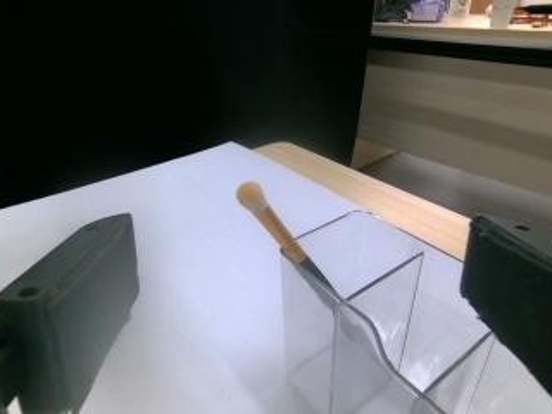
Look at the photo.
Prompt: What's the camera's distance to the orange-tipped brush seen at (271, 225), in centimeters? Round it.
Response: About 17 centimeters.

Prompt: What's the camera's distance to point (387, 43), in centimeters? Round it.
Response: About 109 centimeters.

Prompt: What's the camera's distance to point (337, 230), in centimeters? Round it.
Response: About 20 centimeters.

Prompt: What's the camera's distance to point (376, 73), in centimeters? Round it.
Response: About 157 centimeters.

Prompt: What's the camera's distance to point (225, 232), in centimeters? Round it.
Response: About 38 centimeters.

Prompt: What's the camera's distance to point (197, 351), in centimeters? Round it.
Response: About 25 centimeters.

